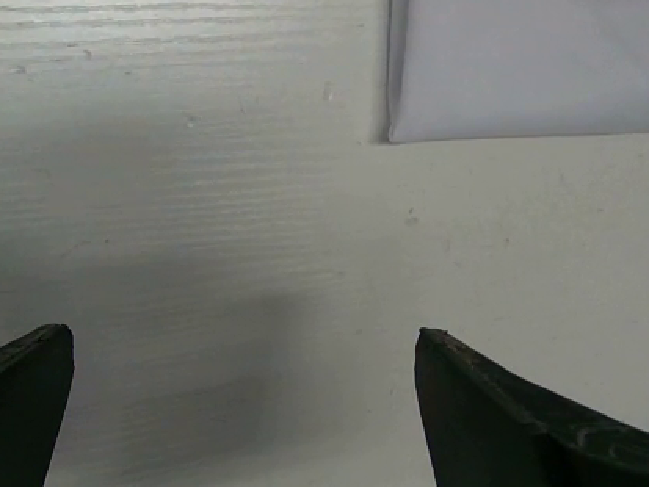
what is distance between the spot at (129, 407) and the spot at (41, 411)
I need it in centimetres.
8.1 centimetres.

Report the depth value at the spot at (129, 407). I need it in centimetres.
20.2 centimetres.

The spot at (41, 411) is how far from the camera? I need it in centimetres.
12.4 centimetres.

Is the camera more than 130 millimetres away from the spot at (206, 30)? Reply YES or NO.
YES.

